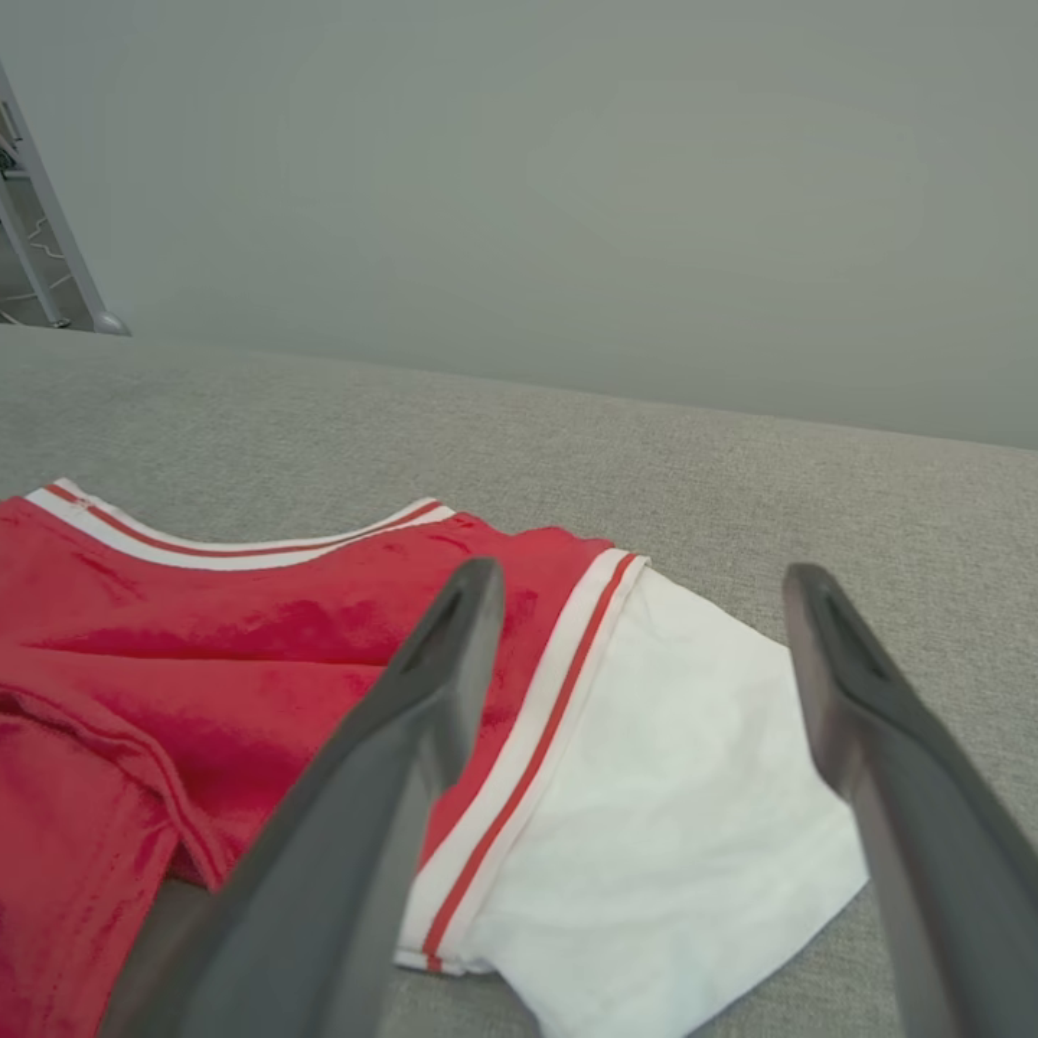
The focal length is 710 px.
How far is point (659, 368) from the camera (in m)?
0.60
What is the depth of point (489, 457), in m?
0.34
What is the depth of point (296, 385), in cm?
40.1
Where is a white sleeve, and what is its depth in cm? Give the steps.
Pixel: (685, 867)
Edge pixels: (552, 780), (834, 914)
Size in pixels = sqrt((834 - 552)^2 + (914 - 780)^2) = 312 px
True size: about 8.0 cm
Depth = focal length * true size / size in pixels = 710 * 8.0 / 312 = 18.2 cm
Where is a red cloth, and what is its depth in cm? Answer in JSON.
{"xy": [45, 733], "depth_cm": 17.0}
